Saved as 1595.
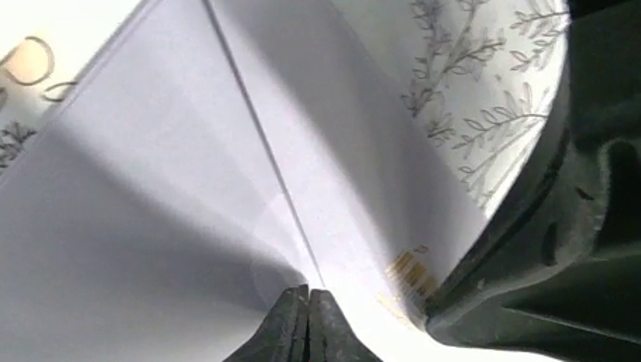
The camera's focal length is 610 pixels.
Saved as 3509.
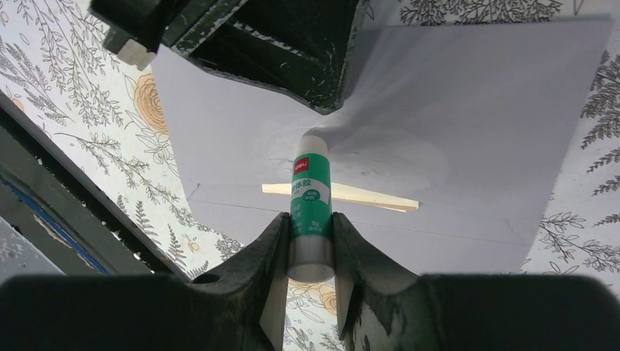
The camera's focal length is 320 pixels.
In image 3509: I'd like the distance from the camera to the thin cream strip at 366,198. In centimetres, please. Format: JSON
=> {"result_cm": 18.7}
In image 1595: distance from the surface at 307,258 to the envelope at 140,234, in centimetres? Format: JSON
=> {"result_cm": 4.4}
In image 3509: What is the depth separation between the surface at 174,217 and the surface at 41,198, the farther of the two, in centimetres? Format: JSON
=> {"result_cm": 4.7}
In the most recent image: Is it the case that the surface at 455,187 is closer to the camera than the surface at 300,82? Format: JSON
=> {"result": false}
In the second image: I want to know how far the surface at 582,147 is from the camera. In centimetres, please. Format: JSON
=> {"result_cm": 14.1}
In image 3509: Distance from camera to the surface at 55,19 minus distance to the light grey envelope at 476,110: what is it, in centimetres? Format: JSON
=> {"result_cm": 4.9}
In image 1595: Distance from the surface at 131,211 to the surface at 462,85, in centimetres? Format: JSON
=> {"result_cm": 9.2}
